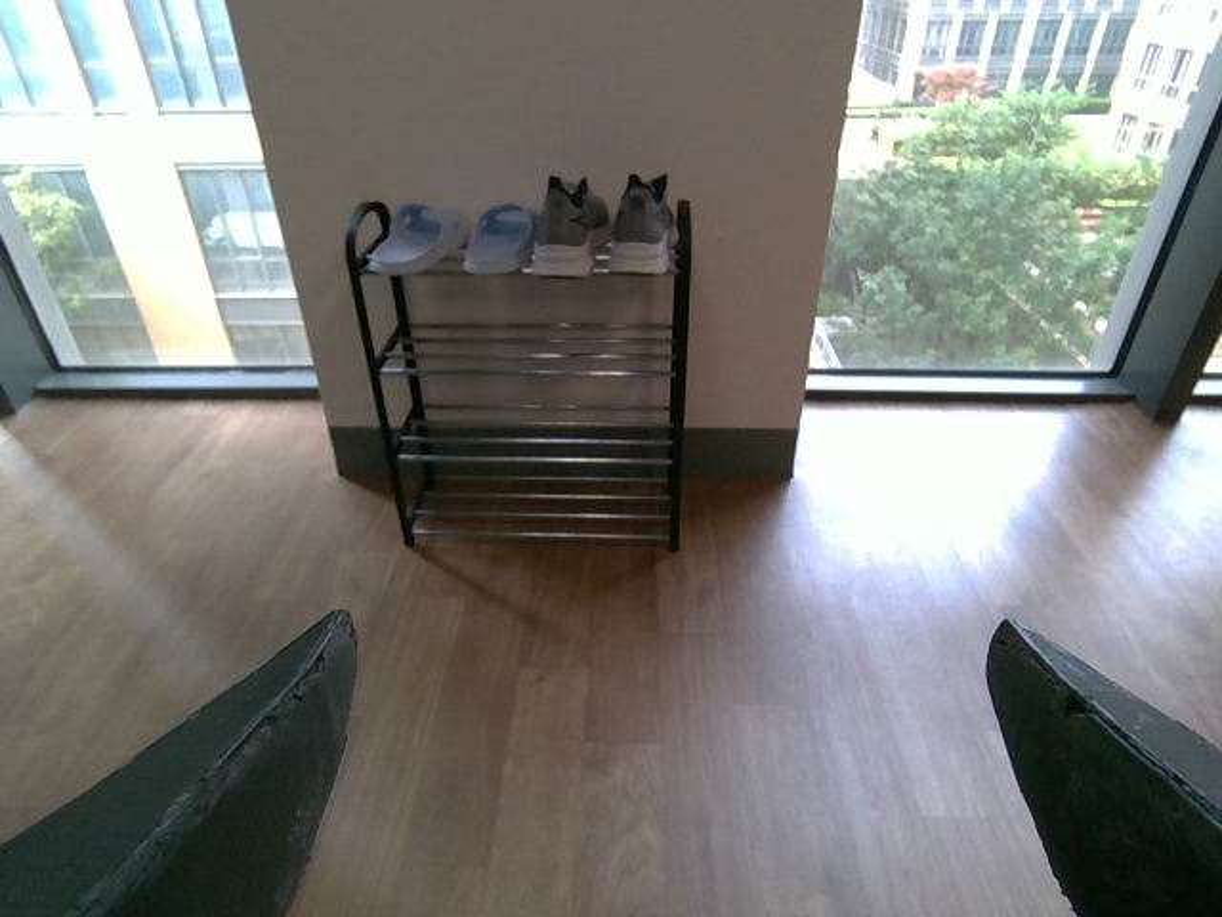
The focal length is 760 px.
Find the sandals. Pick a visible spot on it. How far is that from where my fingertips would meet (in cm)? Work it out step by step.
Where the fingertips would meet: pixel (670, 638), depth ≈ 10.0 cm
Sandals: pixel (459, 237), depth ≈ 122.8 cm
Forward = object depth − fingertip depth = 122.8 − 10.0 = 112.8 cm
Right of the fingertips ≈ -25.4 cm
Down from the fingertips ≈ -39.4 cm
Distance = √(forward² + right² + down²) = √(112.8² + (-25.4)² + (-39.4)²) = 122.2 cm
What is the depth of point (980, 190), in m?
1.592
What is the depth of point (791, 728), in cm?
101.5
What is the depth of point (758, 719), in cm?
102.4
